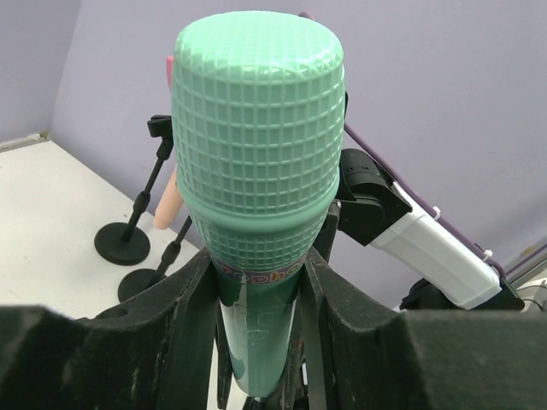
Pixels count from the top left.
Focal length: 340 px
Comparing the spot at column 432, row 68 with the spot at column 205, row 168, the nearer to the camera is the spot at column 205, row 168.
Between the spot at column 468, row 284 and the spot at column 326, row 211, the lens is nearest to the spot at column 326, row 211.
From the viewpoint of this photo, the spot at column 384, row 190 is 11.3 inches away.
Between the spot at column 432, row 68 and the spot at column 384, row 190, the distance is 16.0 inches.
